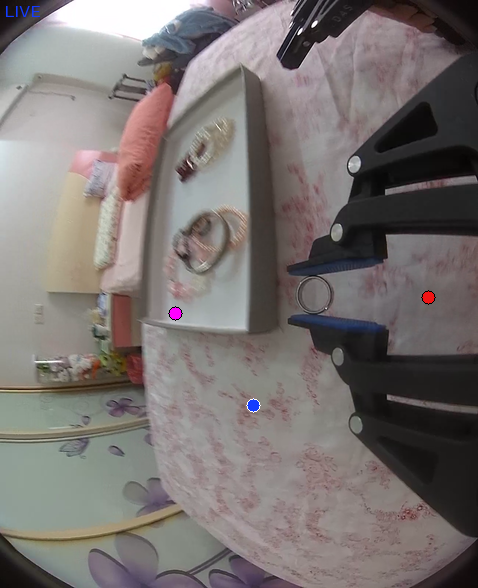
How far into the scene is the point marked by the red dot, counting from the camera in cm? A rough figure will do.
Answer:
10 centimetres.
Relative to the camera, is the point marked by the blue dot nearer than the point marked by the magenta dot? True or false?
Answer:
True.
